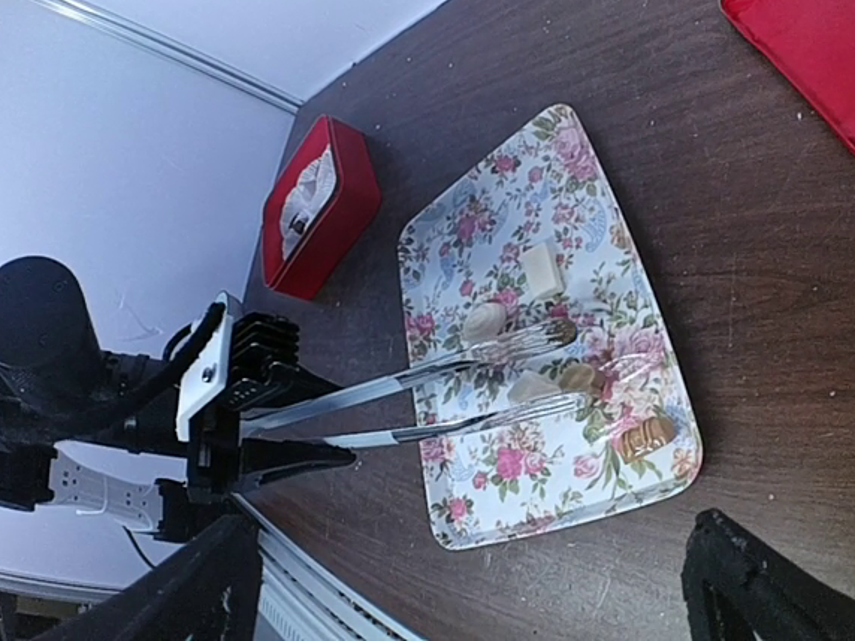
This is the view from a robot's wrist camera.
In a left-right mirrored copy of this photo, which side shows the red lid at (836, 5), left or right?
left
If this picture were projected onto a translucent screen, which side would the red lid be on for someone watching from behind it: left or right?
left
